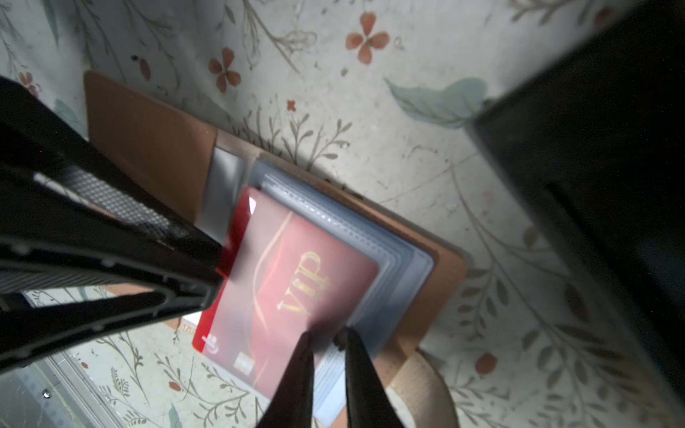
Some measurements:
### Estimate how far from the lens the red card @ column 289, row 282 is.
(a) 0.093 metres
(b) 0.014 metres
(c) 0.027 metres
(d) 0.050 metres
a

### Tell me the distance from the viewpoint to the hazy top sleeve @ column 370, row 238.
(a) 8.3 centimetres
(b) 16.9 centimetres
a

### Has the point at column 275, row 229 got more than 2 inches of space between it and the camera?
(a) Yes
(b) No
a

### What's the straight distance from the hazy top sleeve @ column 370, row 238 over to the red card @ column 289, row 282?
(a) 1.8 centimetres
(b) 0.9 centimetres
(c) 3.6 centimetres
c

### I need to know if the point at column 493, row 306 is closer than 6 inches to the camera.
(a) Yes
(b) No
a

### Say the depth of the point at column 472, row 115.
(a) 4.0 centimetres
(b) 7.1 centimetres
b

